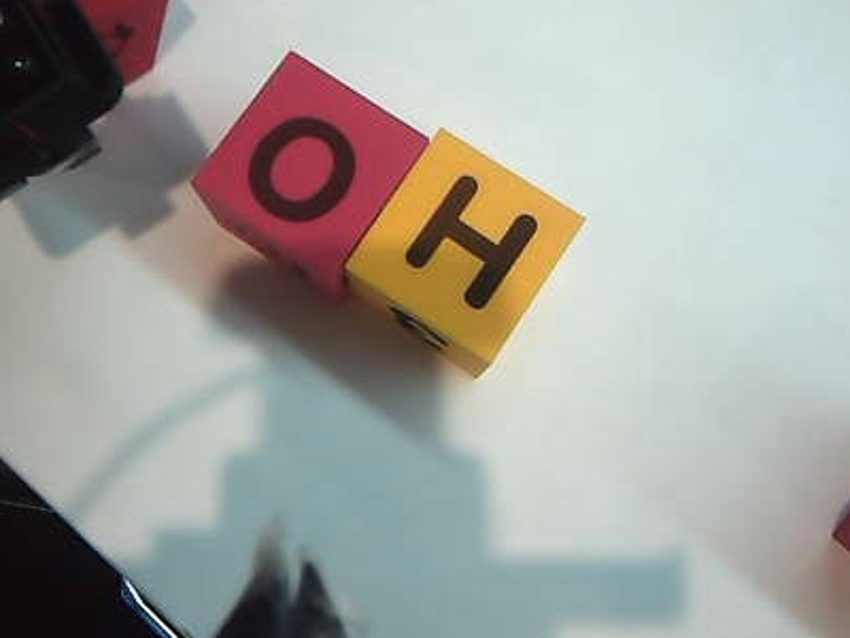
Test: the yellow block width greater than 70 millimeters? no
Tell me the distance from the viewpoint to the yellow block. 271 millimeters
